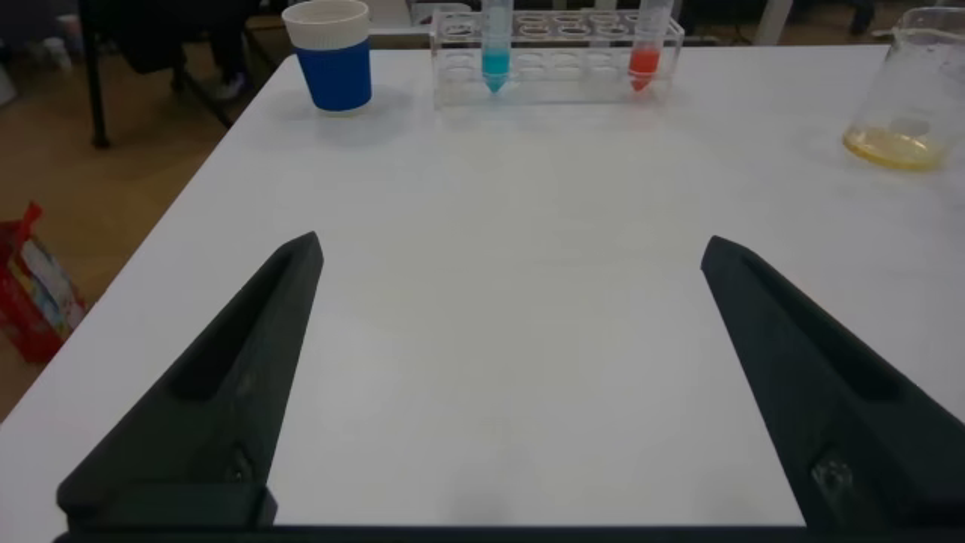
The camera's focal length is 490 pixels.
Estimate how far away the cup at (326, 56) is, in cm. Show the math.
Actual size ~ 6.2 cm
Endpoints: (299, 57), (368, 55)
Size in the image = sqrt((368 - 299)**2 + (57 - 55)**2) = 69 px
Distance = focal length * actual size / size in the image = 490 * 6.2 / 69 = 44.0 cm
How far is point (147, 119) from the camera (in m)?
2.04
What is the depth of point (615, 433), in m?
0.23
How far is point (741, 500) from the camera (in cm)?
21.0
